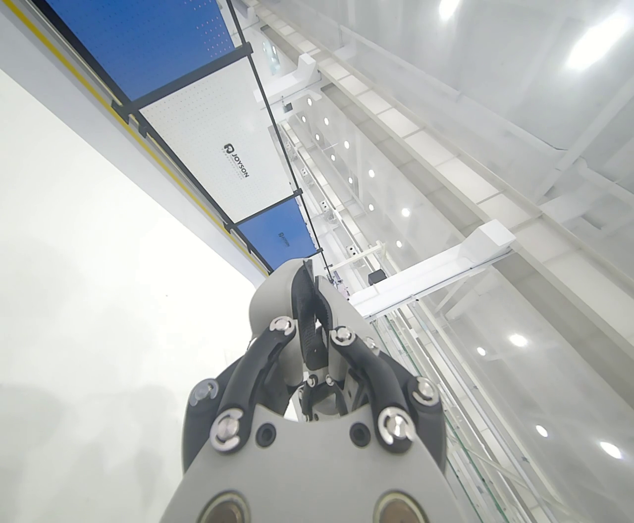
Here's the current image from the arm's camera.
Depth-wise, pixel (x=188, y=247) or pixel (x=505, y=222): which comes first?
Closer: pixel (x=188, y=247)

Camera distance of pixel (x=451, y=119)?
It's roughly 3.40 metres from the lens.

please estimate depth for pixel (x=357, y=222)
I'd say 6.64 metres.

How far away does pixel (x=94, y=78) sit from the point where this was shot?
It's roughly 1.50 metres from the lens.

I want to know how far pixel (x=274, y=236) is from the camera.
Pixel (x=274, y=236) sits about 3.12 metres away.

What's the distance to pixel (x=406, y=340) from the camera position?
It's about 5.80 metres away.

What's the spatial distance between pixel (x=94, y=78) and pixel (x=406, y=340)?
It's about 6.61 metres.

